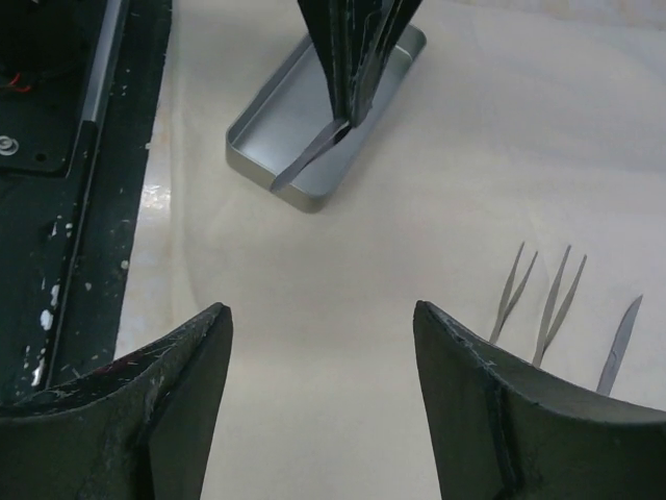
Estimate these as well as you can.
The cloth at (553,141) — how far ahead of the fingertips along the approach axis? ~0.281 m
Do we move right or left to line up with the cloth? right
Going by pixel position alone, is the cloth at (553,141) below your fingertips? no
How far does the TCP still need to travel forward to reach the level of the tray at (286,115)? ~0.245 m
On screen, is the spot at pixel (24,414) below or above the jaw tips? below
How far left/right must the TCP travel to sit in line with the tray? 0.035 m to the left
